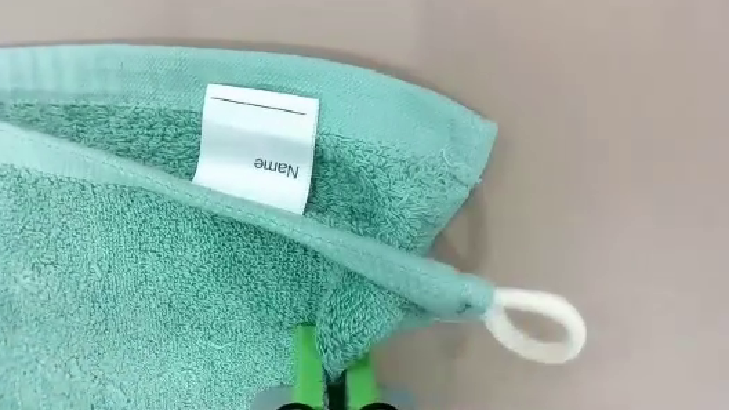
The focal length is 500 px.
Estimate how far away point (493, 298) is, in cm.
13.8
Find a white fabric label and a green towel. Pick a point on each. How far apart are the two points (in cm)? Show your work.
White fabric label: at (258, 133), depth ~ 13.0 cm
Green towel: at (83, 301), depth ~ 14.8 cm
Offset across the image ~ 7.8 cm
Depth offset = 14.8 - 13.0 = 1.8 cm
Total distance = sqrt(offset across the image**2 + depth offset**2) = sqrt(7.8**2 + 1.8**2) = 8.0 cm
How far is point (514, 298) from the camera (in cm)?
13.9
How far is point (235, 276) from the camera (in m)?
0.14
